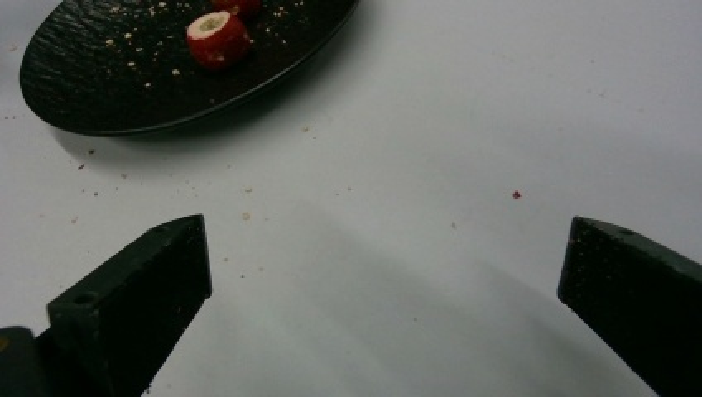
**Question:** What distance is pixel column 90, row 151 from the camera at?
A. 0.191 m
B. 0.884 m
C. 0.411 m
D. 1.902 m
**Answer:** A

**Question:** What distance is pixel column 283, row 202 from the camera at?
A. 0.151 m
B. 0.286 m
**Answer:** A

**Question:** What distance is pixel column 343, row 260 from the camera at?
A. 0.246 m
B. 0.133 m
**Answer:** B

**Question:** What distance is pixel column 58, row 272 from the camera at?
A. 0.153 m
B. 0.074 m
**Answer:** A

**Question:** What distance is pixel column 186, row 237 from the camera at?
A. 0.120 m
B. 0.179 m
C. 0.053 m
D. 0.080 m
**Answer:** D

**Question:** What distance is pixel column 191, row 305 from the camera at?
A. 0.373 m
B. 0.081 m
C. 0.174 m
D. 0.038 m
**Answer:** B

